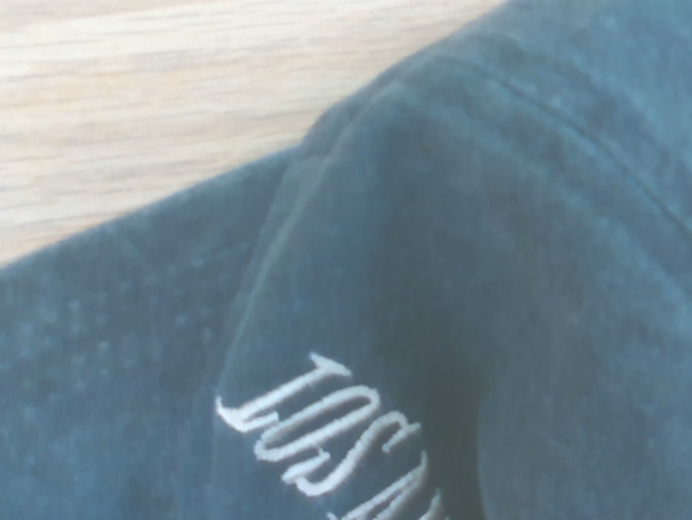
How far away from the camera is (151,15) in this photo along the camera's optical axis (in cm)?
17.7

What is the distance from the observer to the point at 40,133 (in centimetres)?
17.5

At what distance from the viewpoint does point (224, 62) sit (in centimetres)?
17.8

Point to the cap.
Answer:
[566,346]

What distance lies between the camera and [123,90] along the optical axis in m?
0.176

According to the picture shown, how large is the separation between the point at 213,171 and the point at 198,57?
0.020 meters

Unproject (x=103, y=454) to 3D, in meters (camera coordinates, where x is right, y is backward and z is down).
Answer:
(-0.039, -0.166, 0.031)

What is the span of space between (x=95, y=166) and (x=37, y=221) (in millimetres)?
13

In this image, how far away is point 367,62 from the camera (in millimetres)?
183

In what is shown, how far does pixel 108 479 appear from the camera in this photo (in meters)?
0.166

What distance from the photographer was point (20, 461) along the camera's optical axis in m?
0.164

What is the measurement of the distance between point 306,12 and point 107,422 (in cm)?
7.9

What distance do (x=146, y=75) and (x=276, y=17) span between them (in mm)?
25

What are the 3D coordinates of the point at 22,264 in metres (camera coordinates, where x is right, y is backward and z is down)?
(-0.053, -0.171, 0.001)

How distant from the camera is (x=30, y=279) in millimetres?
170
